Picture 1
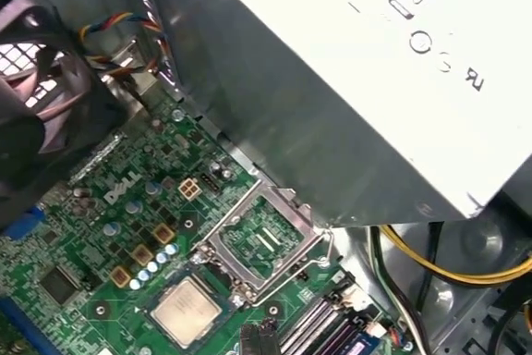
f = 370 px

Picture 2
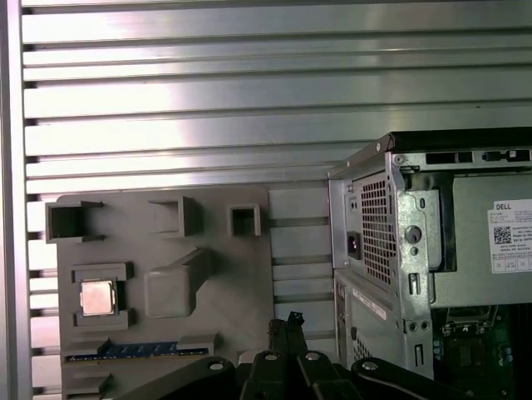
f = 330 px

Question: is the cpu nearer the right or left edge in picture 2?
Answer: Left.

